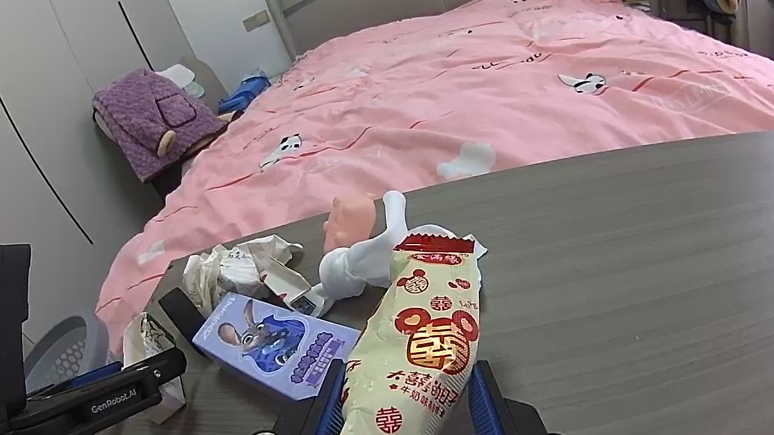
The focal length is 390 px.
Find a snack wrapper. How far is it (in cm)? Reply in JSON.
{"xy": [414, 356], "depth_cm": 11.0}
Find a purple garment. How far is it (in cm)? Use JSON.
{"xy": [143, 104], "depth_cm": 115.4}
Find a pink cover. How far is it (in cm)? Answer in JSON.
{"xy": [460, 93], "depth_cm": 62.0}
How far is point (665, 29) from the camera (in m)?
0.776
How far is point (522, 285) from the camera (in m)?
0.208
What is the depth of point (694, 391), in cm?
13.3
